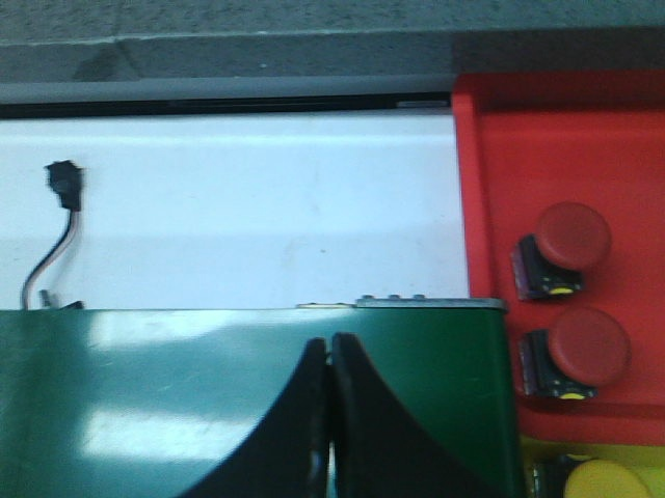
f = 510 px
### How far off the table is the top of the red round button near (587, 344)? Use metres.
0.076 m

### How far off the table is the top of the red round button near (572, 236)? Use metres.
0.076 m

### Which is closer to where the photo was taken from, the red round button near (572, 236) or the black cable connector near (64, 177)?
the red round button

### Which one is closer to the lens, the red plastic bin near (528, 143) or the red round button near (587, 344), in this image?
the red round button

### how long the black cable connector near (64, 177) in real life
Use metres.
0.037 m

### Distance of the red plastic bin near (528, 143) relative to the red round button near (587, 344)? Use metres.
0.176 m

